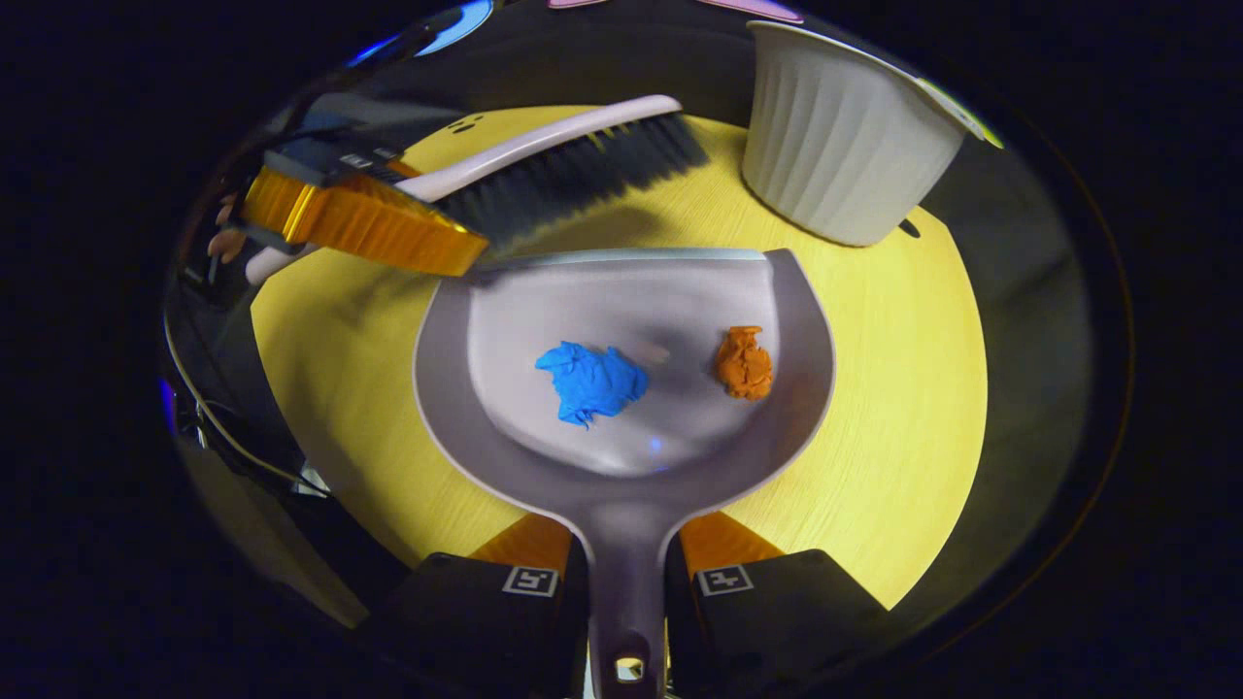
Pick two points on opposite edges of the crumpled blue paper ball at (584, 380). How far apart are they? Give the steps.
Physical size ≈ 4.4 cm
Endpoints: (556, 394), (628, 360)
Size in pixels = sqrt((628 - 556)^2 + (394 - 360)^2) = 80 px
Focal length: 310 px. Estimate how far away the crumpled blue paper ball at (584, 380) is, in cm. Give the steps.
Depth = focal length * physical size / size in pixels = 310 * 4.4 / 80 = 17.1 cm
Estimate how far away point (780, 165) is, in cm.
17.8
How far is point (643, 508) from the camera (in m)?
0.118
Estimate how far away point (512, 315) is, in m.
0.176
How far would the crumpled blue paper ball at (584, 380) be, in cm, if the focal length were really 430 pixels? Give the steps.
Depth = focal length * physical size / size in pixels = 430 * 4.4 / 80 = 23.7 cm
